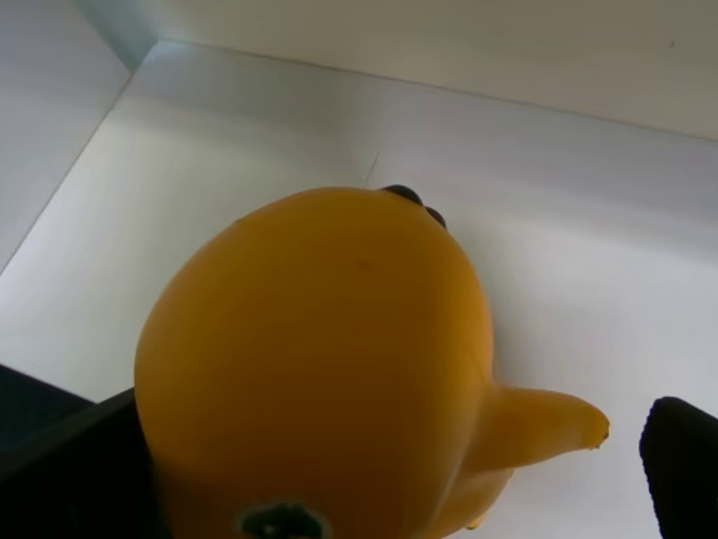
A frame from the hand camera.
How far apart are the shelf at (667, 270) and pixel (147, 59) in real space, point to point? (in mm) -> 289 millimetres.
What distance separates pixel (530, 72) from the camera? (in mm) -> 215 millimetres.
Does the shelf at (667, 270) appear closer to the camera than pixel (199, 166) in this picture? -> Yes.
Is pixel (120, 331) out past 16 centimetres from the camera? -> Yes.
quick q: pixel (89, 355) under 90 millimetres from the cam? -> No.
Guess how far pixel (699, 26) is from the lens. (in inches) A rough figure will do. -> 7 inches.
